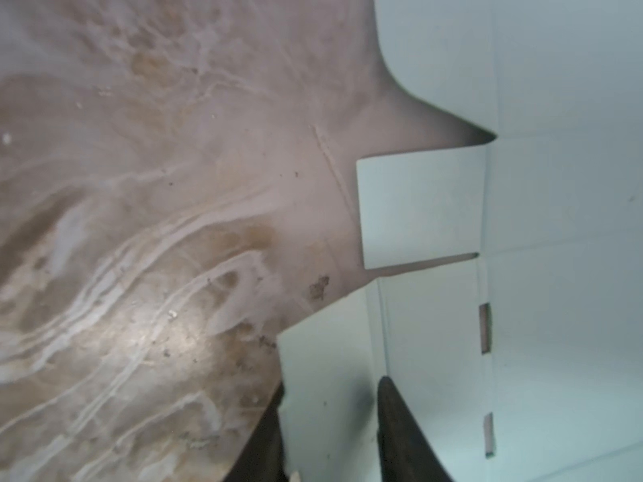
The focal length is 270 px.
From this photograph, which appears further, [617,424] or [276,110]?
[617,424]

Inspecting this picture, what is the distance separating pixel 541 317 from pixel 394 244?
0.068m

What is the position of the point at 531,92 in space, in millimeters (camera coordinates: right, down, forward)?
(74, -49, 90)

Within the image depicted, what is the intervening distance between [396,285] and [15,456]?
0.429 feet

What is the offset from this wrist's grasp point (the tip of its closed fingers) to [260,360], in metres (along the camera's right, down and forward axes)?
(-0.025, -0.011, 0.001)

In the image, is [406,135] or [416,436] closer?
[416,436]

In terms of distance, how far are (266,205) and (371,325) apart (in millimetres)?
53

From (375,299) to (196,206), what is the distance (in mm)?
65

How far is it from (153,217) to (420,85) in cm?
9.3

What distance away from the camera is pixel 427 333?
0.323 feet

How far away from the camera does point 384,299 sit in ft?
0.313

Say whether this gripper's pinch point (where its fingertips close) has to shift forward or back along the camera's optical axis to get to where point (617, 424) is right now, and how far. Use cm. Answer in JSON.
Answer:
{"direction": "forward", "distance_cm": 1.8}

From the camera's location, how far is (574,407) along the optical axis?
109mm

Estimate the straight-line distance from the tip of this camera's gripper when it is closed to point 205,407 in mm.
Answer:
44

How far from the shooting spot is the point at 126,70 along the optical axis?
7.9 cm

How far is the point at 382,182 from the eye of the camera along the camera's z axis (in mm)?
91

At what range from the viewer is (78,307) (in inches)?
3.42

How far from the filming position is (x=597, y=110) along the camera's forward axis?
0.092m

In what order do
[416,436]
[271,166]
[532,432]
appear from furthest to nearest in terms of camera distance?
[532,432] > [271,166] > [416,436]

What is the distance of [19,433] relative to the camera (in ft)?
0.295

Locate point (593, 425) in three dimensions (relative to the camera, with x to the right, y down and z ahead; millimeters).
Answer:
(118, 75, 112)

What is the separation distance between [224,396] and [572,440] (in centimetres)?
14.6

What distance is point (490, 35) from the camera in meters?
0.087

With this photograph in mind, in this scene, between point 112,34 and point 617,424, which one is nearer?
point 112,34

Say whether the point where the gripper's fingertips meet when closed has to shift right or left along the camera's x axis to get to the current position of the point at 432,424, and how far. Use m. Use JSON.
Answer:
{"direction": "right", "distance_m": 0.038}

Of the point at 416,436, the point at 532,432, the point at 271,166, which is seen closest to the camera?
the point at 416,436

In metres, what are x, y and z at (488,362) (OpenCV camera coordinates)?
(0.065, 0.044, 0.103)
